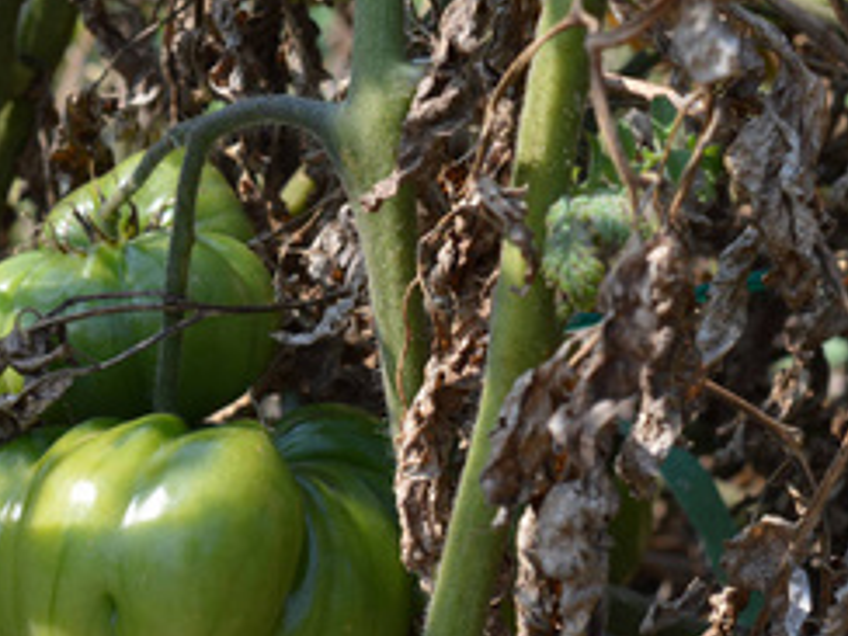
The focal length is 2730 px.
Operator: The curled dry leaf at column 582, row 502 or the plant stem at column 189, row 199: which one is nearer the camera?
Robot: The curled dry leaf
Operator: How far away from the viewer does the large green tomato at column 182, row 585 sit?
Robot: 552 millimeters
